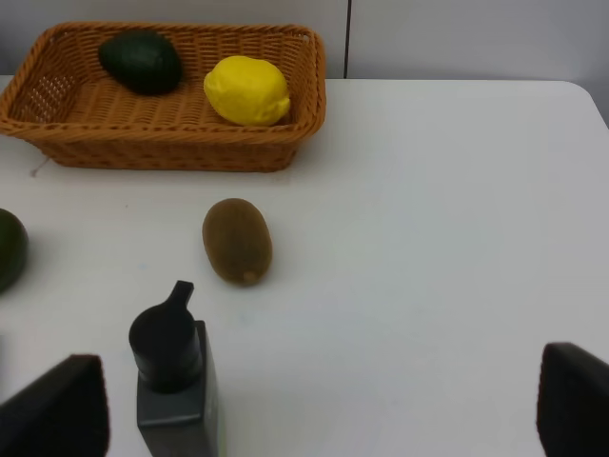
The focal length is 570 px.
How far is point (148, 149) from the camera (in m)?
0.53
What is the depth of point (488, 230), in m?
0.51
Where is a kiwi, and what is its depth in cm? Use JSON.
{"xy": [236, 241], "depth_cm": 44.5}
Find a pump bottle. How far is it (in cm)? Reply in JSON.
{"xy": [173, 382], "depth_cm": 27.5}
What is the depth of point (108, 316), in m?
0.45
